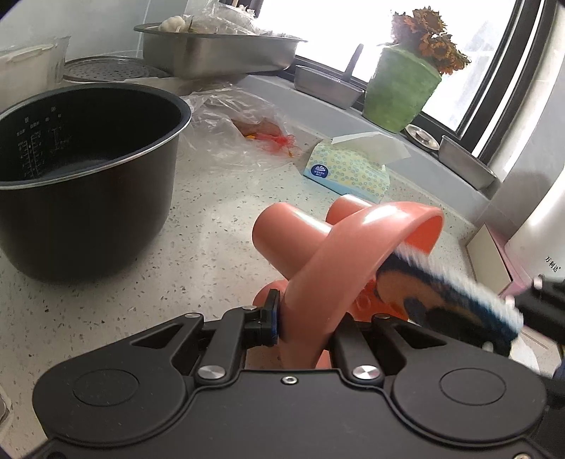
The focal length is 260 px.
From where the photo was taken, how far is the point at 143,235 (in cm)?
17.8

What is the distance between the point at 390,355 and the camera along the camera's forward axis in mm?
71

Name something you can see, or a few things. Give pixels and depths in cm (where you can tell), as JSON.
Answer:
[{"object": "black cooker pot", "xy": [85, 184], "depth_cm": 10.1}, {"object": "green flower pot", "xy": [399, 88], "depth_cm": 38.1}, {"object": "tissue pack", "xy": [350, 170], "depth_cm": 38.2}, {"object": "crumpled plastic bag", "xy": [240, 131]}, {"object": "pale speckled bench", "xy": [212, 226], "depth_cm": 26.3}, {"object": "steel tray", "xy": [219, 53], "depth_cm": 34.7}]

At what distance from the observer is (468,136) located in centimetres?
49.6

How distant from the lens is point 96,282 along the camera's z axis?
0.549 feet

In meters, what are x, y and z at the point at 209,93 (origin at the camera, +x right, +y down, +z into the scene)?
(-0.111, -0.196, 0.323)

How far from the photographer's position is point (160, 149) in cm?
14.2

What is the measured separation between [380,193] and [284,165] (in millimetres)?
159

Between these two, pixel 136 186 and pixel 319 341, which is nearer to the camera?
pixel 319 341

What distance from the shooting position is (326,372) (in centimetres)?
6.1

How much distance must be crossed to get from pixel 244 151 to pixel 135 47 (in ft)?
1.553

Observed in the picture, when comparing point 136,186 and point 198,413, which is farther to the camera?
point 136,186

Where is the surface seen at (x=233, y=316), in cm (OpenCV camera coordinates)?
(-2.1, 3.2, 9.6)

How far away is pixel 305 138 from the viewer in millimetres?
455

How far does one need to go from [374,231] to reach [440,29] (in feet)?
1.439

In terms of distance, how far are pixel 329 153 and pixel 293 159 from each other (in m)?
0.075

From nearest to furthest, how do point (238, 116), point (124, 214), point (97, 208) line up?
point (97, 208) < point (124, 214) < point (238, 116)

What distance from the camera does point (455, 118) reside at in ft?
1.731
